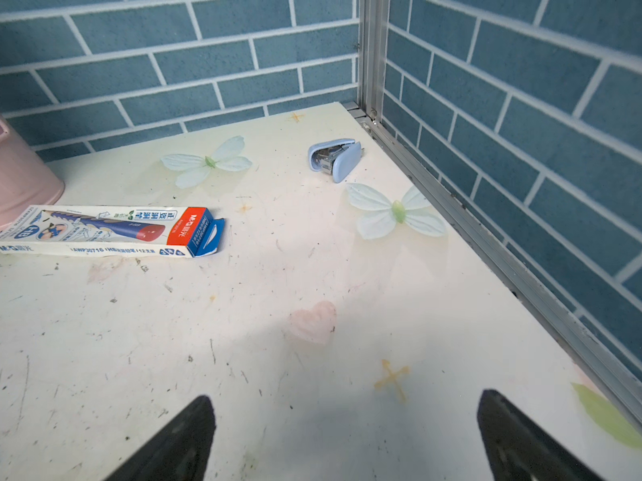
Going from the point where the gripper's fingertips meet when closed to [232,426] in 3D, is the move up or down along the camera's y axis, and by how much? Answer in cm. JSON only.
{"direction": "down", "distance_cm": 5.2}

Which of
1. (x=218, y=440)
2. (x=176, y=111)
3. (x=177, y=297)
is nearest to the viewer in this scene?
(x=218, y=440)

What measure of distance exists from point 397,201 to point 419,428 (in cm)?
19.6

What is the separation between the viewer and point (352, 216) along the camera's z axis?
0.903 feet

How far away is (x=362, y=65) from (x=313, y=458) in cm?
48.9

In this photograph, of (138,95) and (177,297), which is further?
(138,95)

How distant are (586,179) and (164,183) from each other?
41.3 centimetres

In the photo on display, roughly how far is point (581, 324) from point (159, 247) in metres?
0.39

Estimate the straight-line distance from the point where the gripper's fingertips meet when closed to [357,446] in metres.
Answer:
0.08

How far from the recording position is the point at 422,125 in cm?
38.2

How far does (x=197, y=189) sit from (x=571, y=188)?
36.4 cm

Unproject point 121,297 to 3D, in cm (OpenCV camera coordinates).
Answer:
(-16.2, 4.4, 23.5)

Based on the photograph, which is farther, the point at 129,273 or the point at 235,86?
the point at 235,86

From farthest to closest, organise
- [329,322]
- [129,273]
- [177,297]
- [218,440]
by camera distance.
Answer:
[129,273], [177,297], [329,322], [218,440]

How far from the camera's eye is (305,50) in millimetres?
422

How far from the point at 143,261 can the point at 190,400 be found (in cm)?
13.5

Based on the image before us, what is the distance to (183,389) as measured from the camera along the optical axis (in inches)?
7.17

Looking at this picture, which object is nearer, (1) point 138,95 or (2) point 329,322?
(2) point 329,322

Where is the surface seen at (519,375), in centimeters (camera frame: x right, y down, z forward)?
(13.2, 8.4, 16.6)

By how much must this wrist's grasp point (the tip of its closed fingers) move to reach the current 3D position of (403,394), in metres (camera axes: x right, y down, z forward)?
(0.046, 0.038, 0.075)

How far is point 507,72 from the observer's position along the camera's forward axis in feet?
0.79

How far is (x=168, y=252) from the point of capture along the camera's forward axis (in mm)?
251

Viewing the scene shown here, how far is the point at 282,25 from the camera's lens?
15.52 inches

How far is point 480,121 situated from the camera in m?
0.28

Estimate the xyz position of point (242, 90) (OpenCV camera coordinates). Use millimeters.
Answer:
(-116, -211, 430)

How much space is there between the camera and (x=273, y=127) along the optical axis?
41.0 cm

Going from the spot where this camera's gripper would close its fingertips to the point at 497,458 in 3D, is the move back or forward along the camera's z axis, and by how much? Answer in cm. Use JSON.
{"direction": "back", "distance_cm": 1.7}
